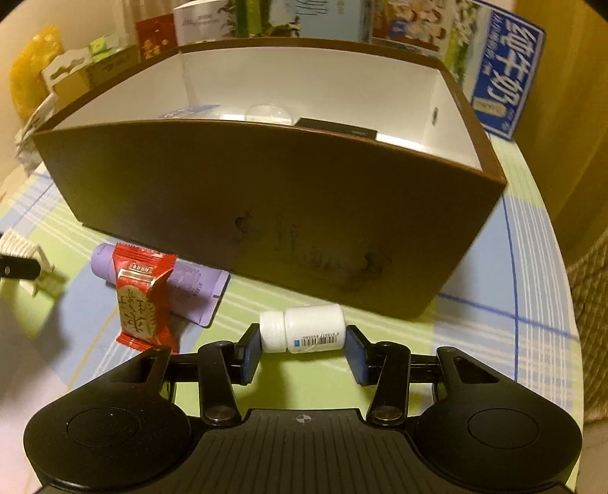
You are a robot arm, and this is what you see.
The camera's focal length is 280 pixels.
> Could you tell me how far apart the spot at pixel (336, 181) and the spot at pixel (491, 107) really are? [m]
0.425 meters
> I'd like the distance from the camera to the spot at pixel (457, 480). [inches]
1.3 inches
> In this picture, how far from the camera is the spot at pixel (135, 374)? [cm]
7.0 centimeters
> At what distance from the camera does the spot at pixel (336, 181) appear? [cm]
11.2 centimeters
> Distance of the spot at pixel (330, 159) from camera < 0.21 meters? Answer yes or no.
Yes
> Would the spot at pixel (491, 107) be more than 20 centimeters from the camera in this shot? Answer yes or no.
Yes
